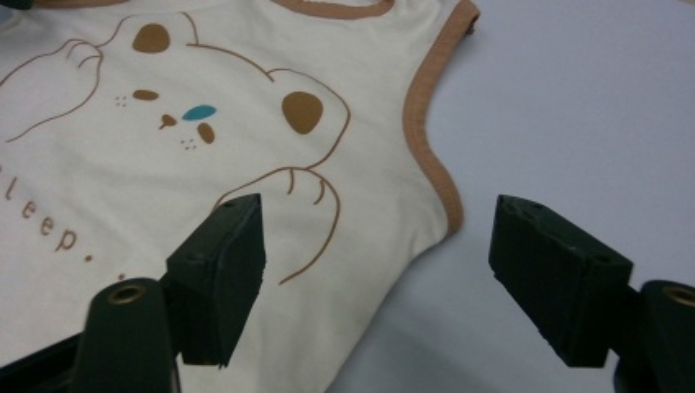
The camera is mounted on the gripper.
Q: which is deeper the spot at pixel [340, 239] or the spot at pixel [328, 99]
A: The spot at pixel [328, 99].
Q: Please report the distance between the lens and the spot at pixel [28, 341]. Answer in centimeters.
A: About 12.9 centimetres.
Q: Answer this for the image: the spot at pixel [512, 40] closer to the camera than the spot at pixel [626, 208]? Return a boolean.
A: False
